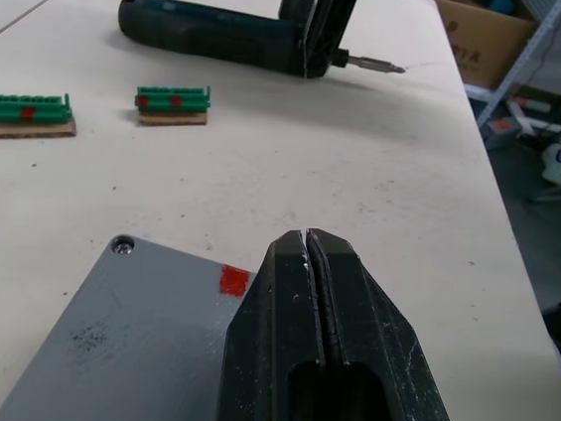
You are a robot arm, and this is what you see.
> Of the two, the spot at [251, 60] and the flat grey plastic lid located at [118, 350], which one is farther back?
The spot at [251, 60] is farther.
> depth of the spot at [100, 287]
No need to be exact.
Its depth is about 0.12 metres.
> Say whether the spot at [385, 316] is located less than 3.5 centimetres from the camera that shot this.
no
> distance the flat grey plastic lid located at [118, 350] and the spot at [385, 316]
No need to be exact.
Around 0.08 metres, point to point.
